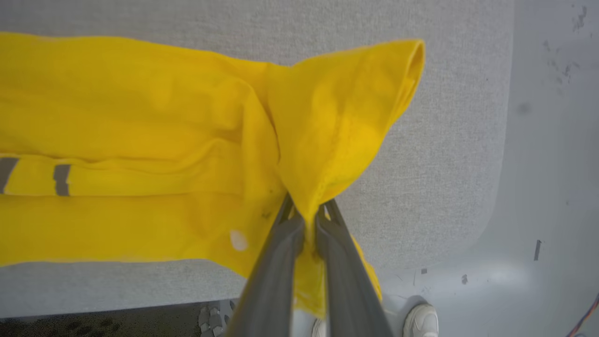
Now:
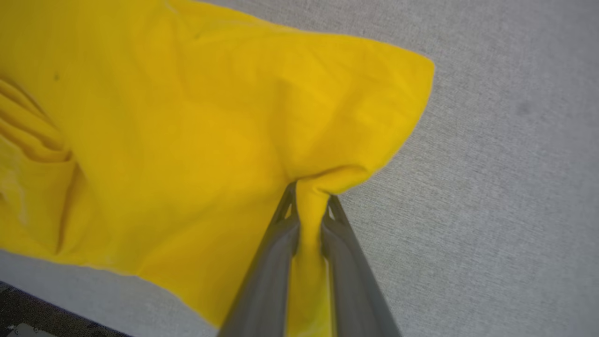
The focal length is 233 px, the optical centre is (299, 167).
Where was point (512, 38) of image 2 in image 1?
out of view
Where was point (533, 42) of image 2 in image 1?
out of view
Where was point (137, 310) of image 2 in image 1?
out of view
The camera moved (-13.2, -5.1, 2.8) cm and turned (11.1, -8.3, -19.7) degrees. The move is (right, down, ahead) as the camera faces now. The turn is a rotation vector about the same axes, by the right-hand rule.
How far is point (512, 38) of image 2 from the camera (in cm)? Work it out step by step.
In image 1: out of view, so can't triangulate
Depth by eye ≈ 14.5 cm
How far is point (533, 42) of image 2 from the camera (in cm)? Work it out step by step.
In image 1: out of view, so can't triangulate
Depth by eye ≈ 14.7 cm
